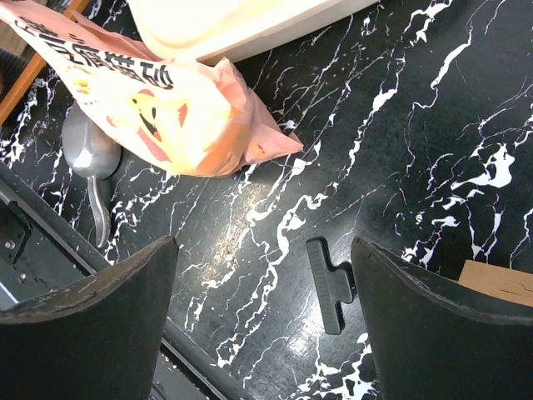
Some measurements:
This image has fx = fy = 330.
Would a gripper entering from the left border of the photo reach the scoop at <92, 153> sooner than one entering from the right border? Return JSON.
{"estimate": "yes"}

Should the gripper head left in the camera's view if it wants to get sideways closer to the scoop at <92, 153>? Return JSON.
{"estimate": "yes"}

